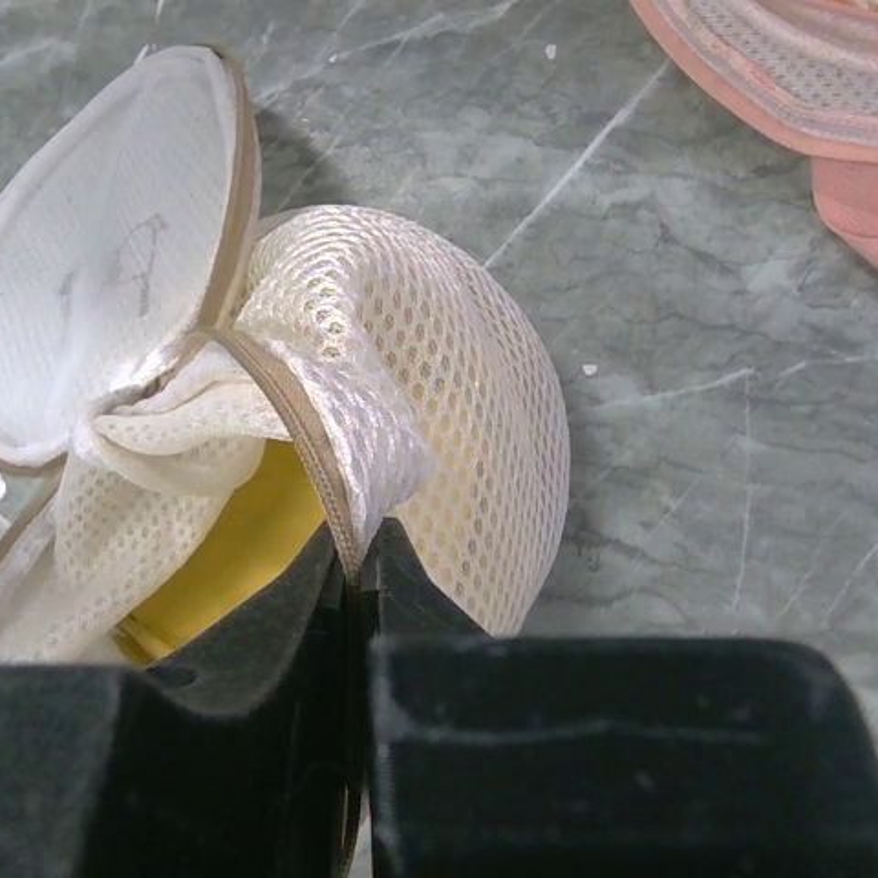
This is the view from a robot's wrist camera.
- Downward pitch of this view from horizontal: 74°
